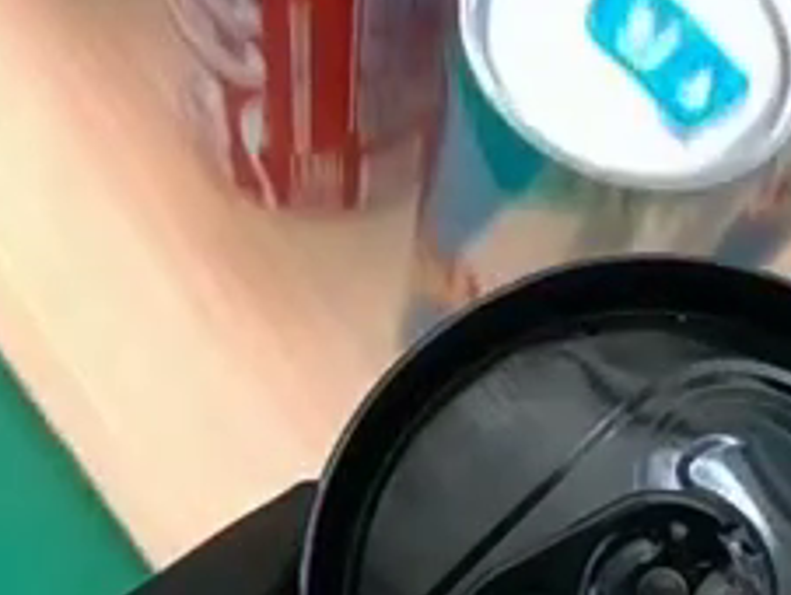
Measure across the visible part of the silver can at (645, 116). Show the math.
Physical size ~ 4.6 cm
Endpoints: (452, 84), (787, 140)
Size in pixels = sqrt((787 - 452)**2 + (140 - 84)**2) = 340 px
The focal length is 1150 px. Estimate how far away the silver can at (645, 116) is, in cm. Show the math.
Distance from the camera = focal length * physical size / size in pixels = 1150 * 4.6 / 340 = 15.6 cm
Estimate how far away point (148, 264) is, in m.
0.268
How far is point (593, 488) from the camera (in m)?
0.087
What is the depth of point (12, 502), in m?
0.289
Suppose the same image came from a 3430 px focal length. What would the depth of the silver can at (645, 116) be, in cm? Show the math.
Distance from the camera = focal length * physical size / size in pixels = 3430 * 4.6 / 340 = 46.4 cm
